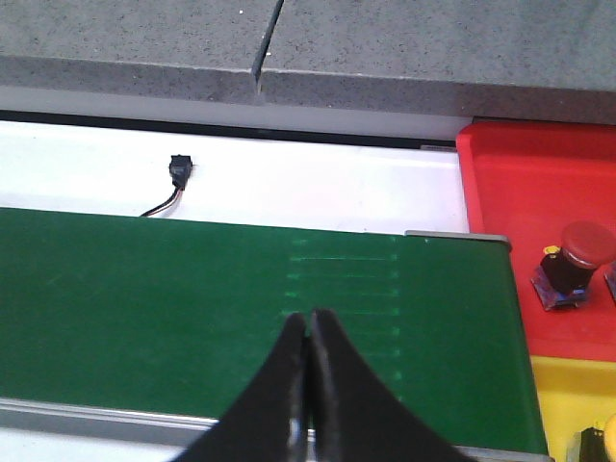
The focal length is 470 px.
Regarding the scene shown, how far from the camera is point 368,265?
348 mm

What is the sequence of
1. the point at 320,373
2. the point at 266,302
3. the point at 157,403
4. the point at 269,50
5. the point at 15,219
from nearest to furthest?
the point at 320,373 → the point at 157,403 → the point at 266,302 → the point at 15,219 → the point at 269,50

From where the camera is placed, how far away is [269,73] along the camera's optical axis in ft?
1.51

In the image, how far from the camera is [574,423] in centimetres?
34.2

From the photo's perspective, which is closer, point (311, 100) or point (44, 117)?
point (311, 100)

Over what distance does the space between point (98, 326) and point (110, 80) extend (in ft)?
0.92

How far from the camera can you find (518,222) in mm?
452

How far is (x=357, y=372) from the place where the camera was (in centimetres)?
8.5

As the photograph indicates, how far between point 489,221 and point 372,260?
0.540ft

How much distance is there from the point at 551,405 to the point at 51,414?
34.4 cm

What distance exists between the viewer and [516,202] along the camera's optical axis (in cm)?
46.7

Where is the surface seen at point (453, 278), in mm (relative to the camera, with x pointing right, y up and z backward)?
(106, -42, -340)

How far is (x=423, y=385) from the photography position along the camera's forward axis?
11.58 inches

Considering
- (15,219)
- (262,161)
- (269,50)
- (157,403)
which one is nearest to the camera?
(157,403)

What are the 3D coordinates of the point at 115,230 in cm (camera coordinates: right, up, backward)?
(-14.8, -0.8, -37.2)

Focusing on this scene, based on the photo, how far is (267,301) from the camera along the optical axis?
0.33 meters

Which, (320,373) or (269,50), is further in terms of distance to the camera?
(269,50)

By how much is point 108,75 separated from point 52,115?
0.12m

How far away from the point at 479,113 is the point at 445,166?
0.07 metres

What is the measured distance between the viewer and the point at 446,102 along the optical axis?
461 millimetres

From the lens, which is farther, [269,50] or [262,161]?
[262,161]

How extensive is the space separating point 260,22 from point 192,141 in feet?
0.49

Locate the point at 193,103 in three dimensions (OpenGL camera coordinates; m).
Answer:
(-0.120, 0.125, -0.512)
